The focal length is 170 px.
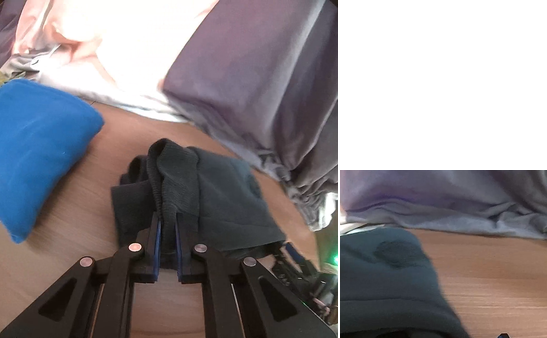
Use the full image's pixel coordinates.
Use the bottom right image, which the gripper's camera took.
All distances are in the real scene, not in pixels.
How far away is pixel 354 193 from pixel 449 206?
21.0cm

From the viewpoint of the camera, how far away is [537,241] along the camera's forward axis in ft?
1.121

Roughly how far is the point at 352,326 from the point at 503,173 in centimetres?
35.3

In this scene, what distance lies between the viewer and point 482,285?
0.746 ft

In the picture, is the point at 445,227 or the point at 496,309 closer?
the point at 496,309

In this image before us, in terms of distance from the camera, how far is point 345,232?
36.9cm

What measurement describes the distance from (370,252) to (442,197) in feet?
0.750

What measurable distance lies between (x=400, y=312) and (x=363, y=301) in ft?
0.082

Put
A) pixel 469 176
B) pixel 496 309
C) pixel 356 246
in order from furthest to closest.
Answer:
pixel 469 176, pixel 496 309, pixel 356 246

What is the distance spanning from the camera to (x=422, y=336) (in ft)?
0.327

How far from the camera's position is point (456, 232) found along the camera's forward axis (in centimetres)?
35.2

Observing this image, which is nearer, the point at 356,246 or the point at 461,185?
the point at 356,246

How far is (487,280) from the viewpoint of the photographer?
23.7 centimetres

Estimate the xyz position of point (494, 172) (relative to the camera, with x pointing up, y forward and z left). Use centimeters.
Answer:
(17.8, 32.3, -10.0)

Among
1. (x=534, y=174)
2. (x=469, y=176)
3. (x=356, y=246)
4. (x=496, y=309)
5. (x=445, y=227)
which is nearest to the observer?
(x=356, y=246)

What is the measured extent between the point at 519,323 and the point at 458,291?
0.287 feet

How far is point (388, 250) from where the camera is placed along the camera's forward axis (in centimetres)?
16.6

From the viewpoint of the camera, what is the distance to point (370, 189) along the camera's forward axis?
1.002 feet

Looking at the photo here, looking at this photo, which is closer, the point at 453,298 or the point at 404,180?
the point at 453,298

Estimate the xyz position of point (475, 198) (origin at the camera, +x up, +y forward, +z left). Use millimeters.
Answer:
(121, 352, -65)

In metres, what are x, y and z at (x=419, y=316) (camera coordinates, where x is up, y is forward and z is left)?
(-0.037, 0.097, 0.015)

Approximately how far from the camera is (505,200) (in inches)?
14.27

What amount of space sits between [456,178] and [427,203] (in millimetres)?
86
